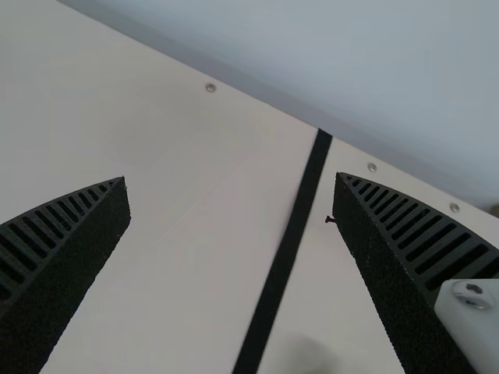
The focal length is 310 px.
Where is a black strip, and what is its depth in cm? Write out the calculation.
Position in the image: (266, 312)
Opposite edges: (276, 251), (295, 258)
Span in pixels = √((295 − 276)² + (258 − 251)²) = 20 px
Real span ≈ 2.3 cm
Distance = focal length × real span ÷ span in pixels = 310 × 2.3 ÷ 20 = 35.6 cm
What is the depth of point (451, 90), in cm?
36.8
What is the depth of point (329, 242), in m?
0.379
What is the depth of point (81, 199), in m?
0.100
